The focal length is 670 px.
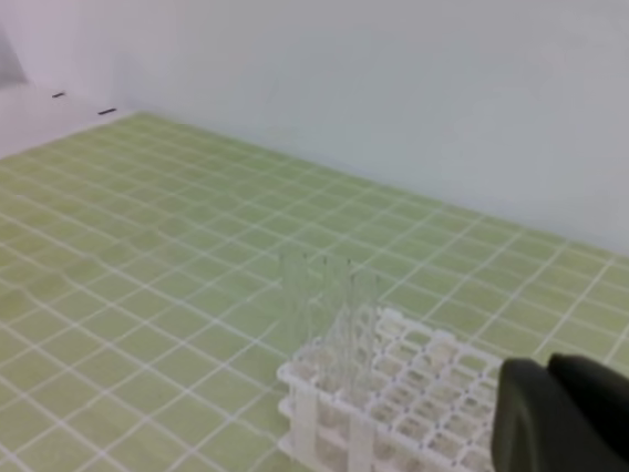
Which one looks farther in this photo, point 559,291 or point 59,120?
point 59,120

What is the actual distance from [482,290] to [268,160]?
0.399 m

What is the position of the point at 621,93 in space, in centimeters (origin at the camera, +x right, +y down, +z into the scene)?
(28.4, -13.1, 64.7)

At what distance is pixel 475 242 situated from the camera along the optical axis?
2.375 feet

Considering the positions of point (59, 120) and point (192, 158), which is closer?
point (192, 158)

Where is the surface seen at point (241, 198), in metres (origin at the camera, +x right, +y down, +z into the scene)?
(-0.088, -0.045, 0.818)

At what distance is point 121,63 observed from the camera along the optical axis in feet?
3.638

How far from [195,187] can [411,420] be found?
52.3 centimetres

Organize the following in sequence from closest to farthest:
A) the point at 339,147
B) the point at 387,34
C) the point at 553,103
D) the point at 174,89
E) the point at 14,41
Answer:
the point at 553,103
the point at 387,34
the point at 339,147
the point at 174,89
the point at 14,41

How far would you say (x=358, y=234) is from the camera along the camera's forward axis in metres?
0.738

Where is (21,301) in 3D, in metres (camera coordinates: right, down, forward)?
(-0.268, 0.060, 0.608)

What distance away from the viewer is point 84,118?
1112 mm

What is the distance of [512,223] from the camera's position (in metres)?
0.764

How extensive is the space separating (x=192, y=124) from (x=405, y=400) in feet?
2.418

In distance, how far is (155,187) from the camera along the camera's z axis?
0.842 meters

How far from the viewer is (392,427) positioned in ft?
1.256

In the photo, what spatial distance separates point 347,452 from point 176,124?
2.475 feet

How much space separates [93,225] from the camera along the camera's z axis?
2.455ft

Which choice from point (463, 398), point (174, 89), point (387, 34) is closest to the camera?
point (463, 398)

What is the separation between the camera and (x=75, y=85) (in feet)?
3.995

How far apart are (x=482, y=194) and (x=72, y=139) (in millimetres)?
598

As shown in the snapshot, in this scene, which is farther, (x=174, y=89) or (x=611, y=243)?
(x=174, y=89)

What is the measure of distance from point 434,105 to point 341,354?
417 mm
